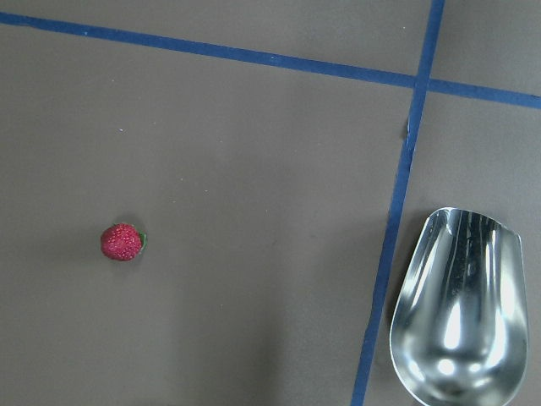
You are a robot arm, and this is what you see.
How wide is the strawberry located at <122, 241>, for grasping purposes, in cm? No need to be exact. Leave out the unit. 4
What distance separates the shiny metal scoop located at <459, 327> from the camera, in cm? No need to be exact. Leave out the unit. 30
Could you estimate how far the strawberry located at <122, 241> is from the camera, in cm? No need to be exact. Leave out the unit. 31
